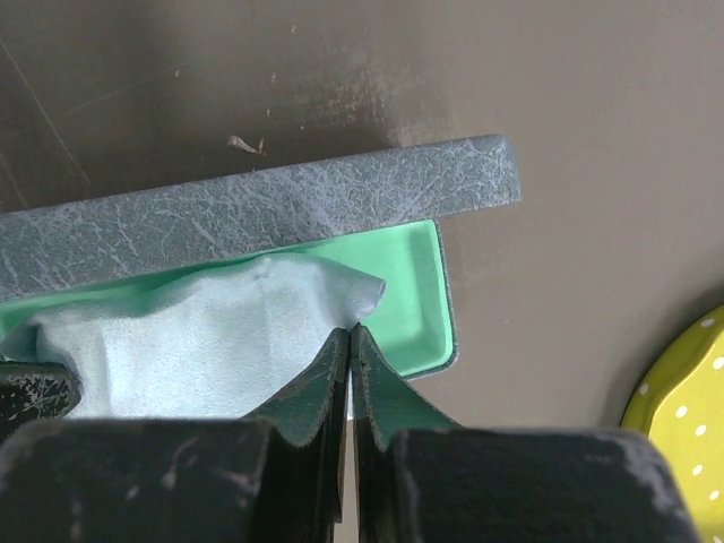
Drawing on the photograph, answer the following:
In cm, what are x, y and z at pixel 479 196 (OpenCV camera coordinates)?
(3.3, -2.2, 12.4)

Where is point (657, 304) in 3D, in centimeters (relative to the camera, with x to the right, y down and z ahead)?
(16.1, 1.6, 23.8)

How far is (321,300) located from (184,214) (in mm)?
54

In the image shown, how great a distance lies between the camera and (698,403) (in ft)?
0.831

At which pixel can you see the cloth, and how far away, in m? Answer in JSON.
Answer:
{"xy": [204, 339], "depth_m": 0.156}

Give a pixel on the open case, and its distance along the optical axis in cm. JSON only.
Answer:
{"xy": [419, 272], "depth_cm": 19.5}

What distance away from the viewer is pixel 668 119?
7.97 inches

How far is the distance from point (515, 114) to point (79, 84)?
162 millimetres

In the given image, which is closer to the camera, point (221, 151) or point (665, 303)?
point (221, 151)

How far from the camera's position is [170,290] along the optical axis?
0.490 feet

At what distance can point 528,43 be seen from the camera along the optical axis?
6.92 inches

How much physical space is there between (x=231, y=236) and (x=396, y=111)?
8.8 centimetres

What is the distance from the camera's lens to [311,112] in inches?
6.50

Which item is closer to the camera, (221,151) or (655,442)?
(221,151)

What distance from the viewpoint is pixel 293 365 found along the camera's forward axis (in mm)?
161

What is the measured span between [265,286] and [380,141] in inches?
2.88

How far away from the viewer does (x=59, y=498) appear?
3.1 centimetres

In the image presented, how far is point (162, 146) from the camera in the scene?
0.514ft
